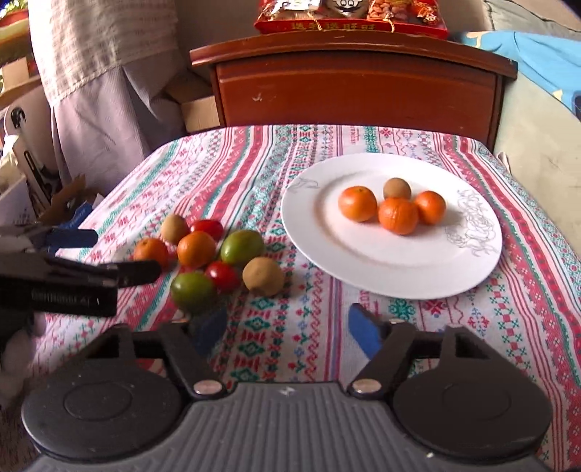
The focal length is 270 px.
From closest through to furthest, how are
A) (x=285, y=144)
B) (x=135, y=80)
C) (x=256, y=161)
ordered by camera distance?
(x=256, y=161), (x=285, y=144), (x=135, y=80)

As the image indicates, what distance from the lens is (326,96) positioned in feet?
1.129

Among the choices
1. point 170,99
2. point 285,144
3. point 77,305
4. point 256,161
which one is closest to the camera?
point 77,305

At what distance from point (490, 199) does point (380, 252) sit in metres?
0.173

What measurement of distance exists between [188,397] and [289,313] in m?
0.119

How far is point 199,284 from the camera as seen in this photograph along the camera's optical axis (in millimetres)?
168

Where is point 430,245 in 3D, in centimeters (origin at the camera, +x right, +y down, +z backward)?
(11.5, 0.1, -19.6)

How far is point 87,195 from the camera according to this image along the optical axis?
1.674 ft

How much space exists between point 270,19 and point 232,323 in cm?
58.6

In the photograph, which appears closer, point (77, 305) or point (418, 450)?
point (418, 450)

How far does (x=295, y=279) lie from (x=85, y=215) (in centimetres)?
50.3

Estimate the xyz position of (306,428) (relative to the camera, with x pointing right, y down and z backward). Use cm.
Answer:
(0.4, 3.6, -4.4)

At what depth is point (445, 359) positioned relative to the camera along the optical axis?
0.061 m

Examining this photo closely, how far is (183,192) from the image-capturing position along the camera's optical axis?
0.307 m

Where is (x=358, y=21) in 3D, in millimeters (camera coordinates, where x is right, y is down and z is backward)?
(142, -438, -382)

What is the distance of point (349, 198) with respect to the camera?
21.7 cm

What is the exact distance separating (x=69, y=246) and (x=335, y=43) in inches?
15.16

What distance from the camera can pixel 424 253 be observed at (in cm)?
19.0

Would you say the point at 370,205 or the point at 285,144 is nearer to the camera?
the point at 370,205

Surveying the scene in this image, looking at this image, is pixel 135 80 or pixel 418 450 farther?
pixel 135 80

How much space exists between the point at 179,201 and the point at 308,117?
0.739ft

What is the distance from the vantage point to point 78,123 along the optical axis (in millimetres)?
426

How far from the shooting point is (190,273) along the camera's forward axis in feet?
0.569
